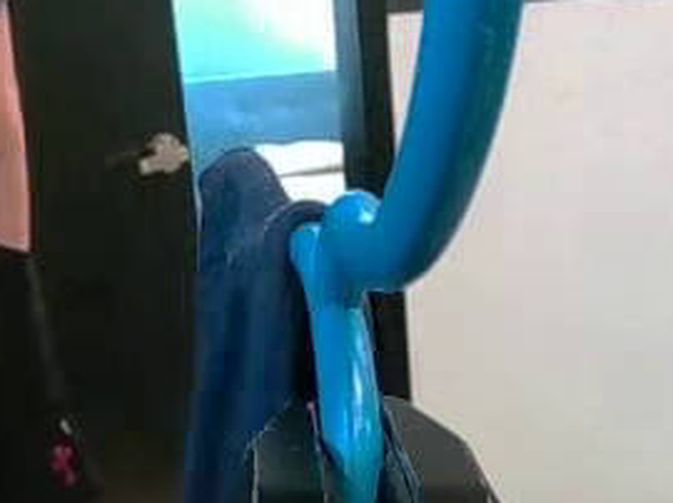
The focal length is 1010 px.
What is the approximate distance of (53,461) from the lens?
3.579ft

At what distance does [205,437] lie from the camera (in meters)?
0.136

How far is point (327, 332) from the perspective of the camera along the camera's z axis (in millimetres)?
96

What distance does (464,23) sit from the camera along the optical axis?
7.0 centimetres
